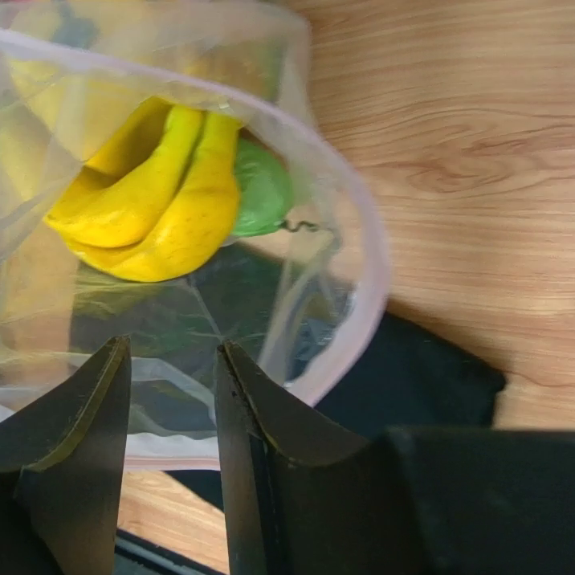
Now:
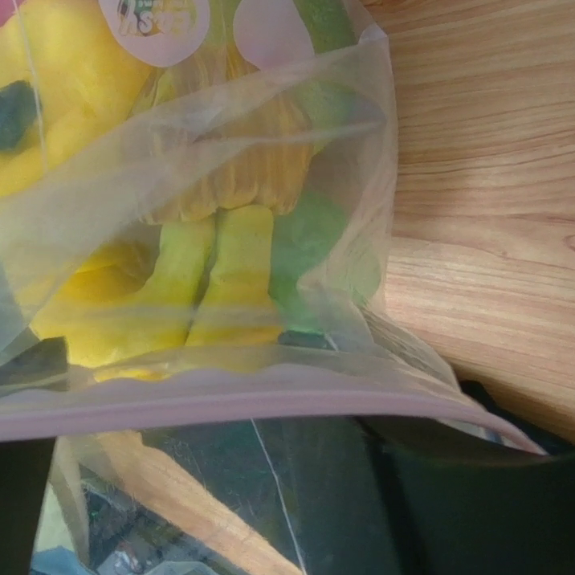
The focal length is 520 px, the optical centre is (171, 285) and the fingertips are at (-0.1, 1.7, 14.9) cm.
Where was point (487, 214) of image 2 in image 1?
[362, 165]
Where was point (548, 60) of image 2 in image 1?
[390, 65]
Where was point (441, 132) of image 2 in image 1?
[334, 111]
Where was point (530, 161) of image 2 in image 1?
[385, 128]
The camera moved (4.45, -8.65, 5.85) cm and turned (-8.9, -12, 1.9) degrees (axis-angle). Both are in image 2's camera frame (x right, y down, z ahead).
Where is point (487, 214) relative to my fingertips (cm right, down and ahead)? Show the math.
In image 1: (362, 165)
Lens distortion: small
Corrected for the turn = (362, 165) rotated by (8.9, 12, -1.9) degrees = (507, 47)
Shift in y = 47 - 214 = -167 px
Pixels from centre = 47 - 285 = -238 px
Depth = (focal length * move down - pixels from centre * move ahead) / shift = (520 * (-8.65) - (-238) * 5.85) / (-167) = (-4498 - (-1392.3)) / (-167) = -3105.7 / (-167) = 18.6 cm
Right of the camera = (x - centre x) * depth / focal length = (487 - 171) * 18.6 / 520 = 11.3 cm
Down from the camera = (y - centre y) * depth / focal length = (214 - 285) * 18.6 / 520 = -2.5 cm
Offset = (right, down, depth) - fingertips = (11.3, -2.5, 18.6) - (-0.1, 1.7, 14.9) = (11.4, -4.2, 3.7) cm
Between the fingers? no
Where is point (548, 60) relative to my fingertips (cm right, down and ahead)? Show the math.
In image 1: (390, 65)
Lens distortion: small
Corrected for the turn = (390, 65) rotated by (8.9, 12, -1.9) degrees = (551, -86)
Shift in y = -86 - 60 = -146 px
Pixels from centre = -86 - 285 = -371 px
Depth = (focal length * move down - pixels from centre * move ahead) / shift = (520 * (-8.65) - (-371) * 5.85) / (-146) = (-4498 - (-2170.35)) / (-146) = -2327.65 / (-146) = 15.9 cm
Right of the camera: about 11.7 cm
Down from the camera: about -7.0 cm
Offset = (right, down, depth) - fingertips = (11.7, -7.0, 15.9) - (-0.1, 1.7, 14.9) = (11.8, -8.7, 1.0) cm
Between the fingers? no
